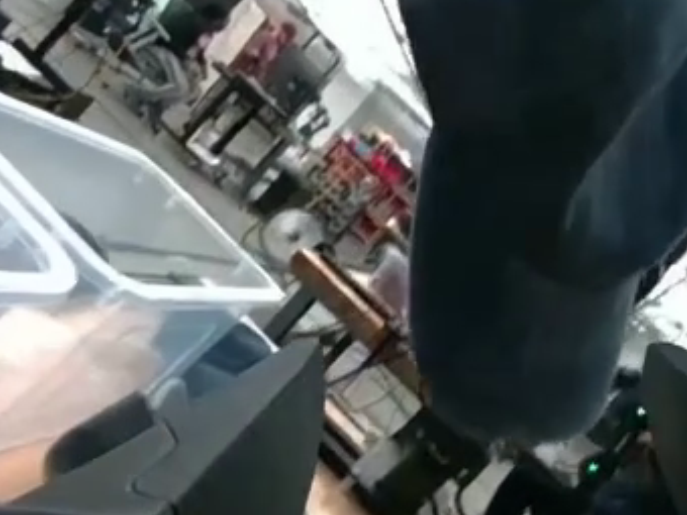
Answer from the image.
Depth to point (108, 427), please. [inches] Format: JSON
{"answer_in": 16.9}
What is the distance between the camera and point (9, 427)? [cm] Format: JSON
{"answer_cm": 41.6}
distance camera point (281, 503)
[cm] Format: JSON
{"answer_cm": 8.6}
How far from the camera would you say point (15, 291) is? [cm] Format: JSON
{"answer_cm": 29.3}
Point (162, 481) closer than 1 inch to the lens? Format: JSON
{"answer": false}
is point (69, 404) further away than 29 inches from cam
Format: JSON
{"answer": false}
